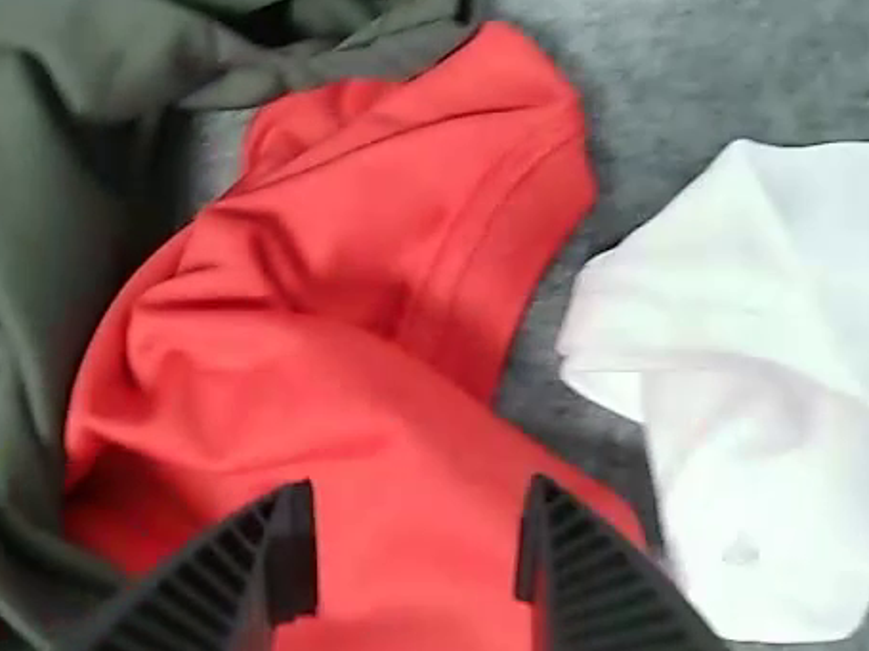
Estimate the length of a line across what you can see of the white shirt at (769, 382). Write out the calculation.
Actual size ≈ 11.3 cm
Opposite edges: (769, 146), (769, 642)
Size in pixels = 642 − 146 = 496 px
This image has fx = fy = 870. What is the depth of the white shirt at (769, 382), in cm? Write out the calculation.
Depth = focal length × actual size ÷ size in pixels = 870 × 11.3 ÷ 496 = 19.8 cm
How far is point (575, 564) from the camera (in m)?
0.106
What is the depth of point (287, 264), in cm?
20.5
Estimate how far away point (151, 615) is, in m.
0.099
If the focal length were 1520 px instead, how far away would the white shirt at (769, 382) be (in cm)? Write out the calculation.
Depth = focal length × actual size ÷ size in pixels = 1520 × 11.3 ÷ 496 = 34.6 cm
